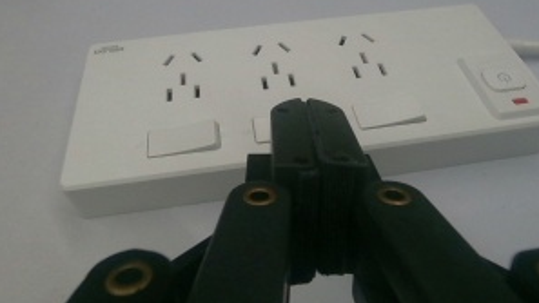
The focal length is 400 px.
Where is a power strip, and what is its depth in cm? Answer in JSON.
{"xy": [438, 93], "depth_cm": 18.3}
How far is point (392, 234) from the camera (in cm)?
6.1
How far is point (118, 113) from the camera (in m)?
0.179
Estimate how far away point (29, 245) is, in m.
0.164
